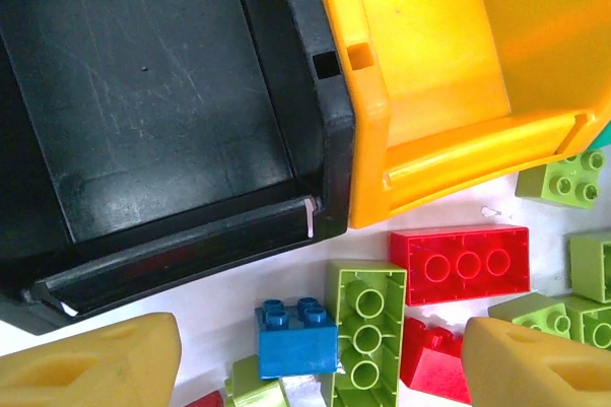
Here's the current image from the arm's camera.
Query: If the camera image is displayed rotated a half-turn, which side, right or left, would the red brick located at [462, 264] be on relative to the long lime brick located at [365, 335]?
Result: Left
Query: Scanning the image like a line of Arabic text, which would you come to first, the long lime brick located at [365, 335] or the red brick located at [462, 264]?
Result: The red brick
